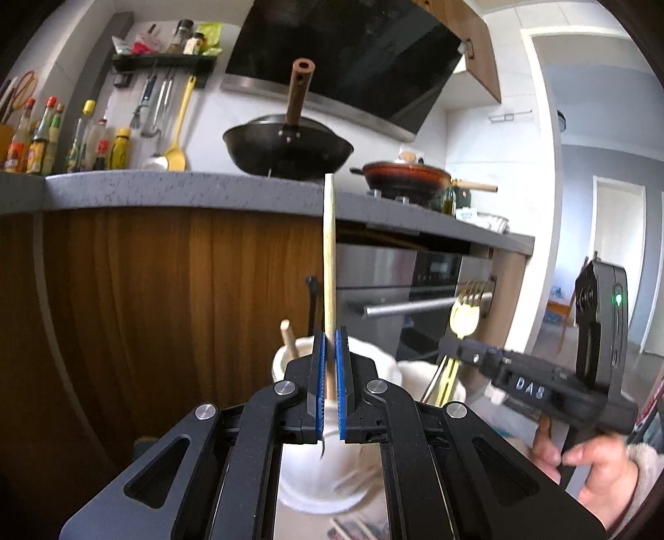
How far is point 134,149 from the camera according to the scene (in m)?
0.587

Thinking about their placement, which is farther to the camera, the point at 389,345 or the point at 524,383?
the point at 389,345

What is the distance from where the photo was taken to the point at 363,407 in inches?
2.90

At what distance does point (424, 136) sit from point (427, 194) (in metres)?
0.672

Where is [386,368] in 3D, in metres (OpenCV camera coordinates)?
(0.038, 0.067, 0.163)

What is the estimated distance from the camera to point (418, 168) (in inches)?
28.51

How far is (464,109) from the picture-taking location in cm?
114.6

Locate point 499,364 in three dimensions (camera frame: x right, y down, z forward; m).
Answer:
(0.109, 0.061, 0.133)

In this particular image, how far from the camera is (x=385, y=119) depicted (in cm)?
98.3

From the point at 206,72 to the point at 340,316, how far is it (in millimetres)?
919

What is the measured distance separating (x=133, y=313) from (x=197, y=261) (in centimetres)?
12.6

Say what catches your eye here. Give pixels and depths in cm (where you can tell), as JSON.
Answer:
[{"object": "white ceramic vase", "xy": [319, 478], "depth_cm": 12.9}, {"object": "long wooden utensil", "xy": [330, 249]}]

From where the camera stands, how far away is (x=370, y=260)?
0.460 metres

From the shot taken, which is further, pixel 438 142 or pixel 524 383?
pixel 438 142

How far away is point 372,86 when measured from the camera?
2.769ft

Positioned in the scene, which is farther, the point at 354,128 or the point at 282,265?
the point at 354,128

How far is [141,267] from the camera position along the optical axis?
0.272 m

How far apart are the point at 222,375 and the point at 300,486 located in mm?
269
